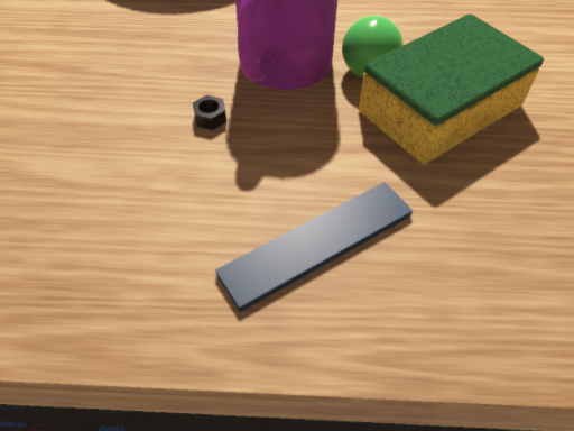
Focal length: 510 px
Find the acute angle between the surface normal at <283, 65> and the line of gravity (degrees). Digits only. 90
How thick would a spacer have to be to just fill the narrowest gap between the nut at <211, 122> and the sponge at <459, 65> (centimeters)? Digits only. 8.4
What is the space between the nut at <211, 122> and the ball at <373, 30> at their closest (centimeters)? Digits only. 8.4
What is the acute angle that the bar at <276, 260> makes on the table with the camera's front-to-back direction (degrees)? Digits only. 57
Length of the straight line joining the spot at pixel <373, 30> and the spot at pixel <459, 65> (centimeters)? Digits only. 5.7
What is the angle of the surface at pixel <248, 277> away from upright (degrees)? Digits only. 90
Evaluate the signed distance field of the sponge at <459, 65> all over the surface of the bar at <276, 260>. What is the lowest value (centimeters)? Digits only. 3.0
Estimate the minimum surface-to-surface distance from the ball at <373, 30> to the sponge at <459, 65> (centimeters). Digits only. 0.5
